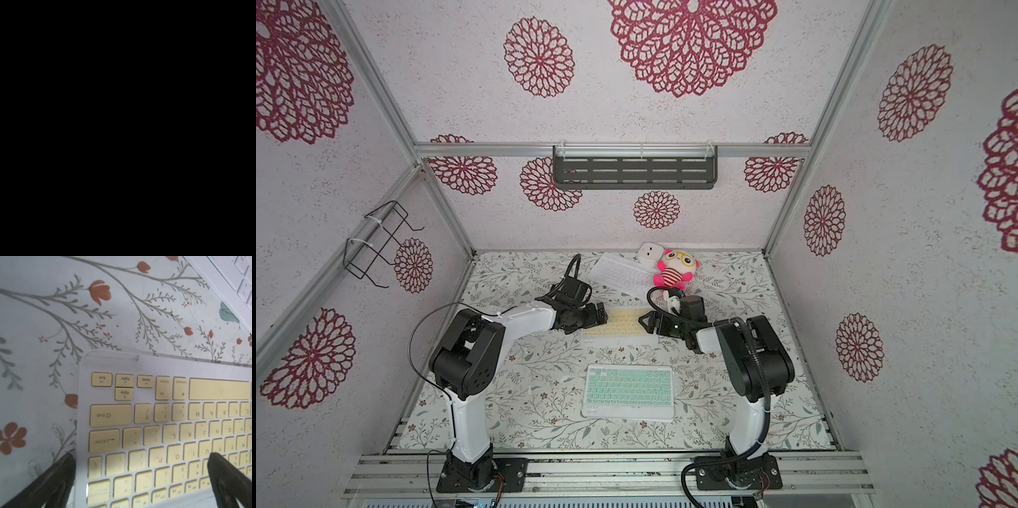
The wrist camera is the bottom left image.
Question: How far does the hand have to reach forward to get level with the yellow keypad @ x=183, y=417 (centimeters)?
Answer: 3.1 cm ahead.

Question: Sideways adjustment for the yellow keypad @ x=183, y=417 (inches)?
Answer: 1.2 in right.

